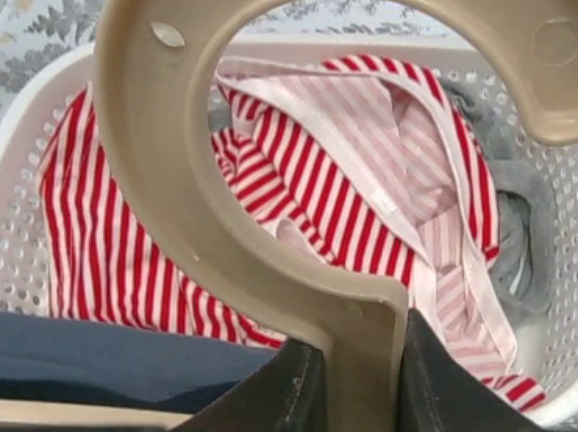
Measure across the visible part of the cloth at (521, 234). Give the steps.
Real size ≈ 13.7 cm
Opposite edges: (491, 110), (541, 314)
Size in the image = √((541 - 491)² + (314 - 110)²) = 210 px
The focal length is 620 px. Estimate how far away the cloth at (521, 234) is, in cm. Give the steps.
Depth = focal length · real size / size in the image = 620 · 13.7 / 210 = 40.4 cm
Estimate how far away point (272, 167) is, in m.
0.36
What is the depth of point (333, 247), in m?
0.33
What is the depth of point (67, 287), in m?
0.35
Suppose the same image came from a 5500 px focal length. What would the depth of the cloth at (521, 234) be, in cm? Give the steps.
Depth = focal length · real size / size in the image = 5500 · 13.7 / 210 = 358.8 cm
